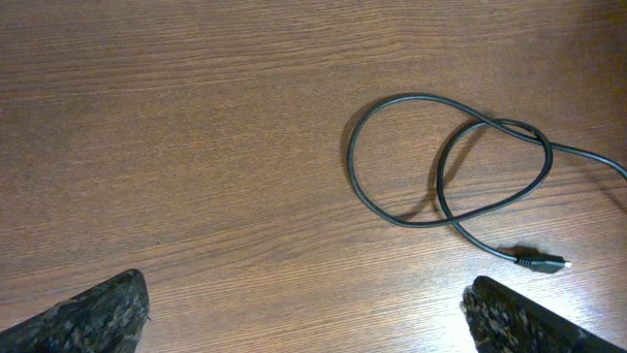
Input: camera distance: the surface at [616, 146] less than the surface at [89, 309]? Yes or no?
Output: no
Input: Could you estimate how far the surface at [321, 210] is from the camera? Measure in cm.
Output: 31.1
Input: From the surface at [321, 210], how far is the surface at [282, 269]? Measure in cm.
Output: 6.4
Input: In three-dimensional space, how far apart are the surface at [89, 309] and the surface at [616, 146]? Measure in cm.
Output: 46.2
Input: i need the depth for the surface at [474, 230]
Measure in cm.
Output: 32.3
